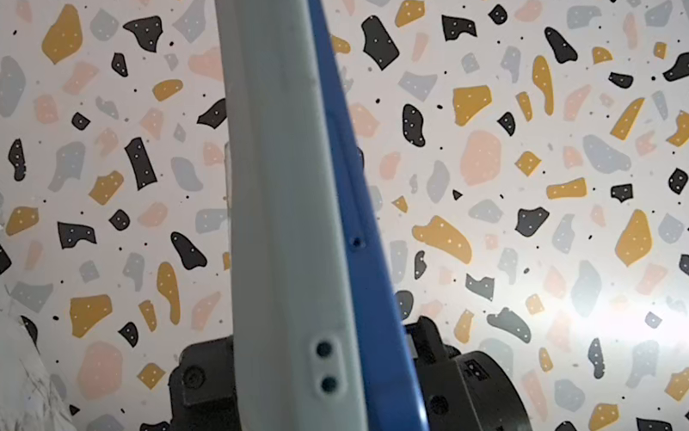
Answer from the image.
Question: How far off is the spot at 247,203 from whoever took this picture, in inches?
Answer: Roughly 3 in

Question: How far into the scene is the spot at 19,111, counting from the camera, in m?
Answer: Roughly 0.59 m

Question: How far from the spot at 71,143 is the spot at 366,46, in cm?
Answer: Roughly 36 cm

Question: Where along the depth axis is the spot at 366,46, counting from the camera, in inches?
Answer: Roughly 27 in

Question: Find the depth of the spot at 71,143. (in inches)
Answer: Roughly 24 in

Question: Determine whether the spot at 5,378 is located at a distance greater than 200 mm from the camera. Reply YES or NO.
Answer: YES

